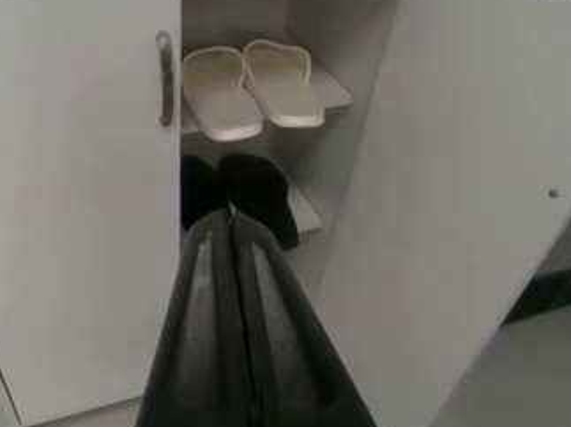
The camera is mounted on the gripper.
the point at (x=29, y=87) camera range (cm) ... 42.8
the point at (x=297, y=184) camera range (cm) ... 87.1
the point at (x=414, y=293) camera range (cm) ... 69.7
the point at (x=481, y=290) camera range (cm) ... 60.7
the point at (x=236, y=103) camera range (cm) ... 62.8
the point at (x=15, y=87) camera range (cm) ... 42.2
